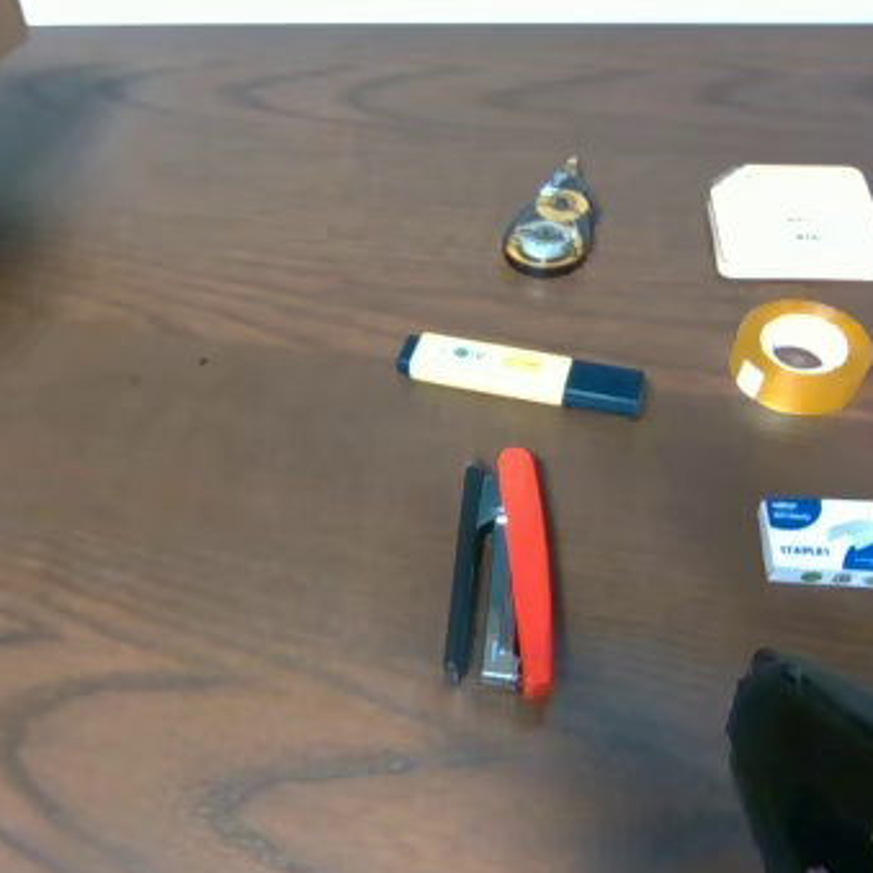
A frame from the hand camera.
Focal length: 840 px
Which is in closer range of the fingertips, the red stapler near (500, 508) or the yellow tape roll near (804, 351)?
Relative to the fingertips, the closer of the red stapler near (500, 508) and the yellow tape roll near (804, 351) is the red stapler.
Robot, is the marker near (444, 361) under 70 cm from your finger tips?
yes
